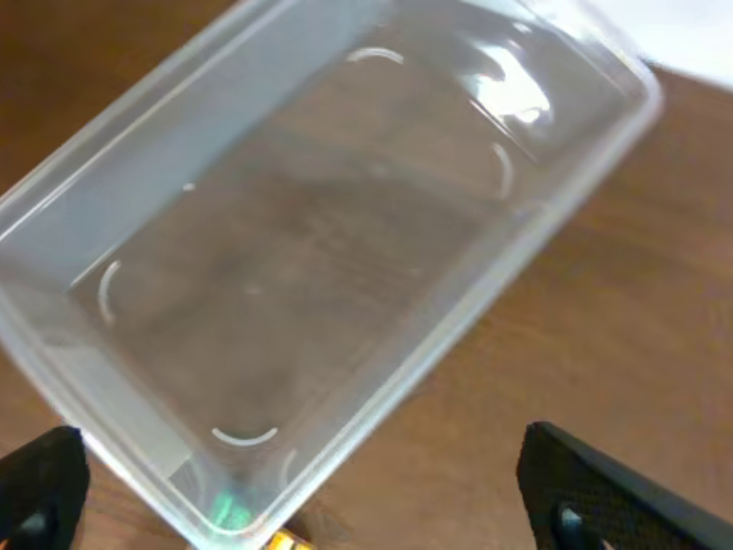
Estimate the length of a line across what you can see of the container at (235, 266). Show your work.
Actual size ≈ 19.3 cm
Opposite edges: (171, 60), (452, 341)
Size in pixels = √((452 − 171)² + (341 − 60)²) = 397 px
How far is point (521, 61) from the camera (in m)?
0.368
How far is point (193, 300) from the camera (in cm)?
31.5
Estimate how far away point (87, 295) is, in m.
0.310
